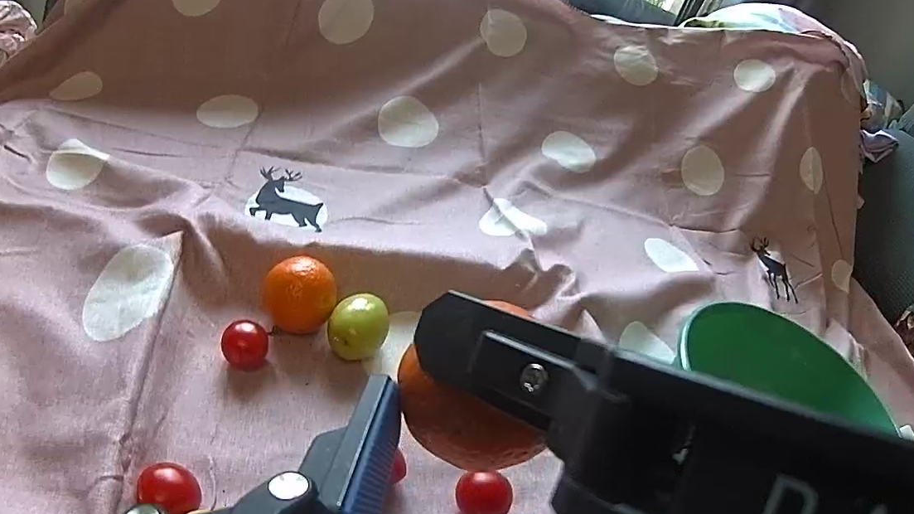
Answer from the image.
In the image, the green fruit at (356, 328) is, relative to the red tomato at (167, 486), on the right.
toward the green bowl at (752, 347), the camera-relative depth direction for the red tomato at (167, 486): farther
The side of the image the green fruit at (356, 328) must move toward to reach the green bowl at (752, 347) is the right.
